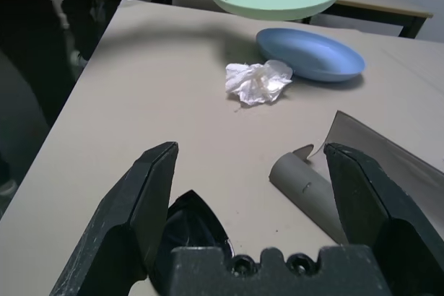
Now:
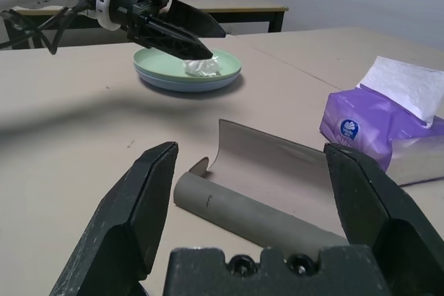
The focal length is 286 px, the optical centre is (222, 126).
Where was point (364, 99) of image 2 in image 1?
out of view
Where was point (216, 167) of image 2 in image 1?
[317, 156]
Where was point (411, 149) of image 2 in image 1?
out of view
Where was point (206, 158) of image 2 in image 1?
[312, 145]
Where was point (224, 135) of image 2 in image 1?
[337, 129]
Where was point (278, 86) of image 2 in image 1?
[402, 96]
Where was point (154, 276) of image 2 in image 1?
[238, 235]
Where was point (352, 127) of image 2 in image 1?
out of view
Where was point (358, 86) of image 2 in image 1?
out of view
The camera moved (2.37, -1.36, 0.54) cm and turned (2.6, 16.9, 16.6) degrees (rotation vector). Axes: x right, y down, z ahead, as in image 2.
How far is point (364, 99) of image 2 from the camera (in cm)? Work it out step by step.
Same point in image 1: out of view, so can't triangulate
Depth ≈ 34.4 cm
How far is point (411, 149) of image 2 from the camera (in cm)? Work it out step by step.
Same point in image 1: out of view, so can't triangulate
Depth ≈ 28.7 cm
